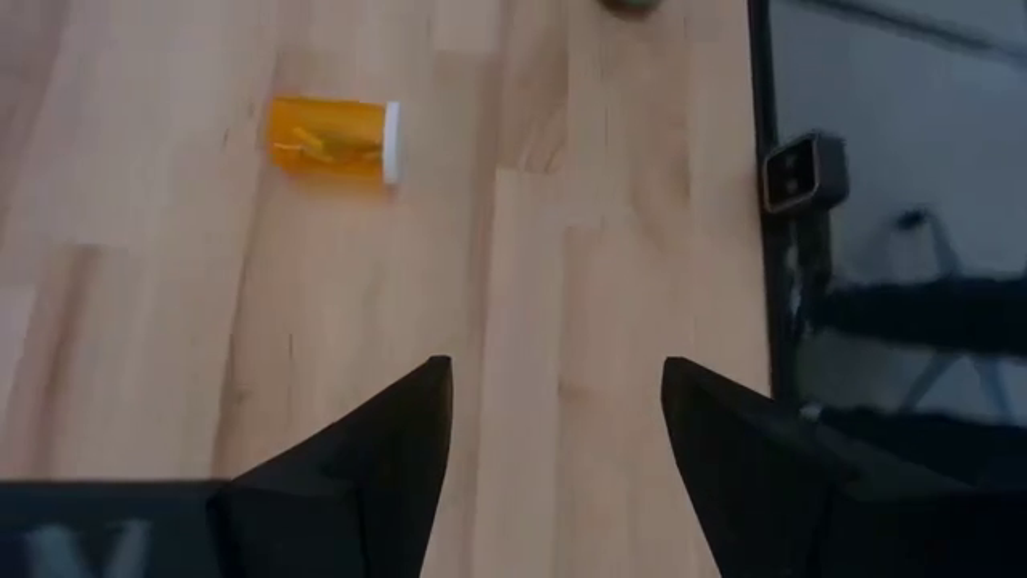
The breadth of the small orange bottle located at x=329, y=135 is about 4 cm.
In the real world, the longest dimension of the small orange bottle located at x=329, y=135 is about 7 cm.
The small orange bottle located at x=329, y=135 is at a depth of 28 cm.
